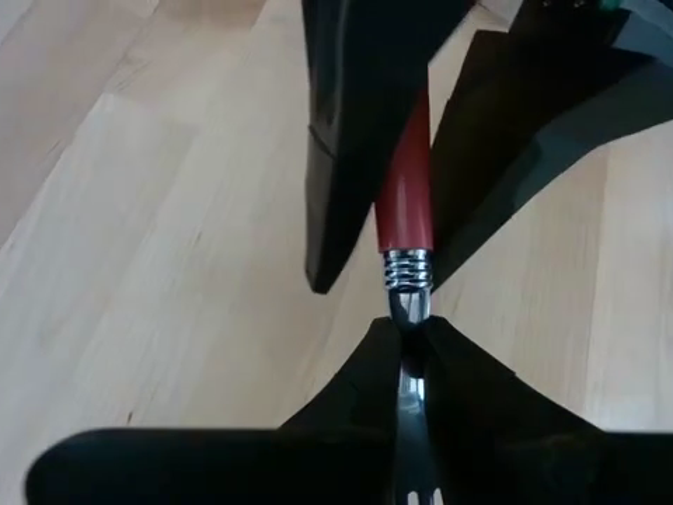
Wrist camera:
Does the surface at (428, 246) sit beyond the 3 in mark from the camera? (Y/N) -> Y.
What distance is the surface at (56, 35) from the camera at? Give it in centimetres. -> Approx. 22.5 cm.
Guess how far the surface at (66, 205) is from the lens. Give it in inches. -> Approx. 8.0 in.
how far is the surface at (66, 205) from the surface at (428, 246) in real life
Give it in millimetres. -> Approx. 170 mm.
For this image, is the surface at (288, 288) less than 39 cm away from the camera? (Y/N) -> Y.
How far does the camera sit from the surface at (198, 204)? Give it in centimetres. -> Approx. 21.6 cm.
